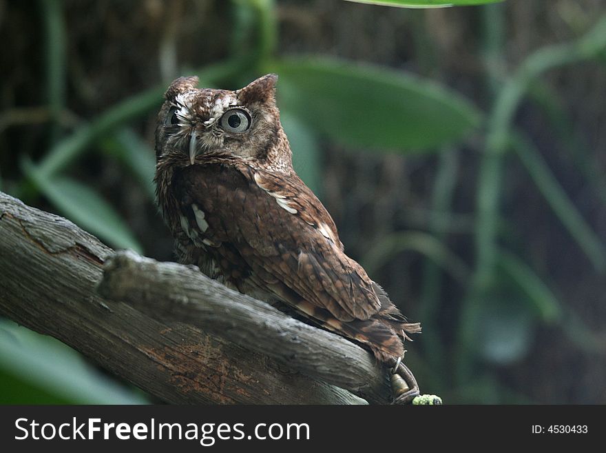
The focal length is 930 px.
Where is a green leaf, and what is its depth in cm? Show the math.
Location: (372, 105)
Edge pixels: (279, 84), (476, 125)
Apparent size = √((476 - 279)² + (125 - 84)²) = 201 px
Actual size ≈ 14.0 cm
Depth = focal length × actual size / apparent size = 930 × 14.0 / 201 = 64.8 cm
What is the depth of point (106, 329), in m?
0.41
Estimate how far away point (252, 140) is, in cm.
42.7
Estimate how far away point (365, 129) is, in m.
0.64
